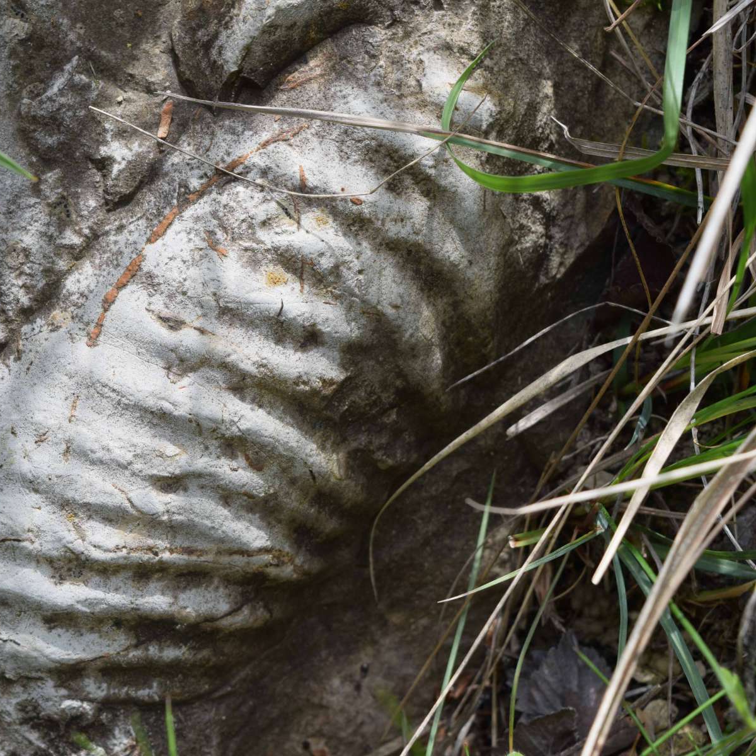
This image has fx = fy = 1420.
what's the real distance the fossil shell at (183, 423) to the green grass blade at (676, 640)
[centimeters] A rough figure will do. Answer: 10 cm
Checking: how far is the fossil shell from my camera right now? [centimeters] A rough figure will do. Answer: 27 cm
